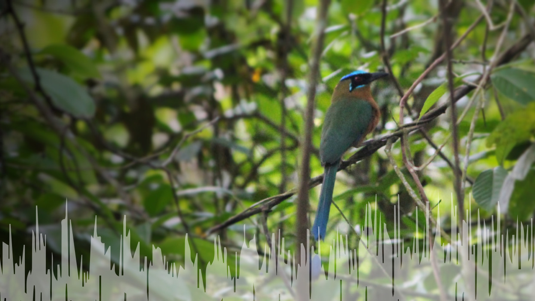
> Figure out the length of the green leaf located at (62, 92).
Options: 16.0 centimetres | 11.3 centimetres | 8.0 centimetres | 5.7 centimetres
16.0 centimetres
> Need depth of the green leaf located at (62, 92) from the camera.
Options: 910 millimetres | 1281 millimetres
1281 millimetres
